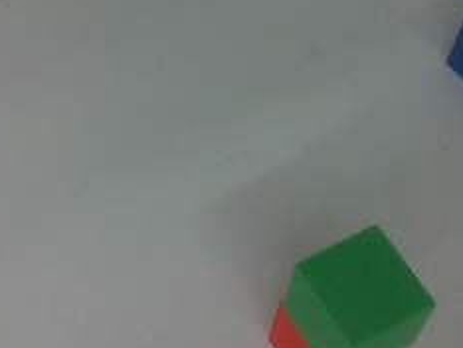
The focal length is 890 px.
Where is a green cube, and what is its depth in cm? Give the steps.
Position in the image: (357, 301)
Endpoints: (303, 335), (409, 269)
Size in pixels = √((409 − 303)² + (335 − 269)²) = 125 px
Real size ≈ 6.5 cm
Distance from the camera = focal length × real size ÷ size in pixels = 890 × 6.5 ÷ 125 = 46.3 cm
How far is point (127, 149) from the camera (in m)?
0.60
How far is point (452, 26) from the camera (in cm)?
68.8
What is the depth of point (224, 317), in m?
0.53
